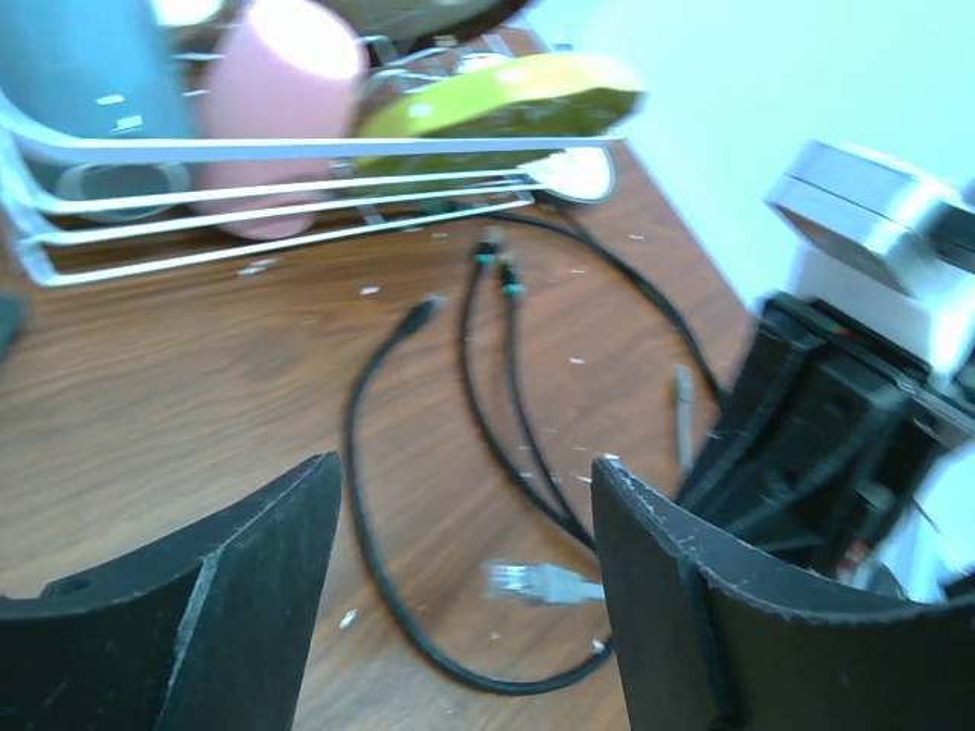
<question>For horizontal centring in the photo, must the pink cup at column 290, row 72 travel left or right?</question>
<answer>right</answer>
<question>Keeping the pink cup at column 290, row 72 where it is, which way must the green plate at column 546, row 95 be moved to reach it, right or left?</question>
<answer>left</answer>
